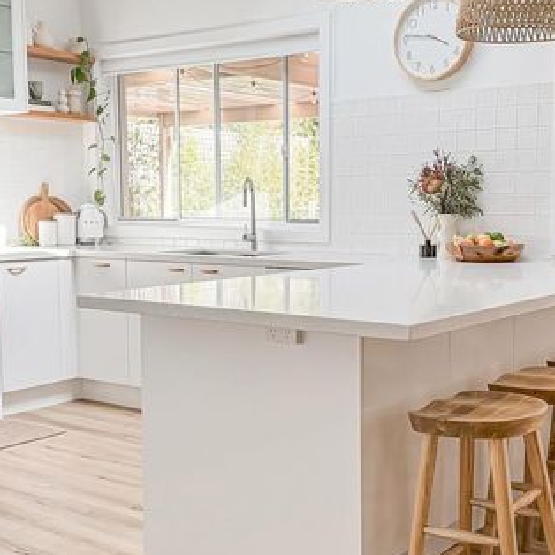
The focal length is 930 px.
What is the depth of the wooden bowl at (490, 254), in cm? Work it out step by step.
Endpoints: (449, 254), (522, 253)
True size ≈ 31.7 cm
Apparent size = √((522 − 449)² + (254 − 253)²) = 73 px
Depth = focal length × true size / apparent size = 930 × 31.7 / 73 = 403.8 cm
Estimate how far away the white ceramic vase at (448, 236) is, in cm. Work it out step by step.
Endpoints: (449, 214), (445, 258)
True size ≈ 21.1 cm
Apparent size = √((449 − 445)² + (258 − 214)²) = 44 px
Depth = focal length × true size / apparent size = 930 × 21.1 / 44 = 446.0 cm
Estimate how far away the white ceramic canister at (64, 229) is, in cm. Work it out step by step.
Endpoints: (65, 213), (66, 246)
True size ≈ 21.0 cm
Apparent size = √((66 − 65)² + (246 − 213)²) = 33 px
Depth = focal length × true size / apparent size = 930 × 21.0 / 33 = 591.8 cm
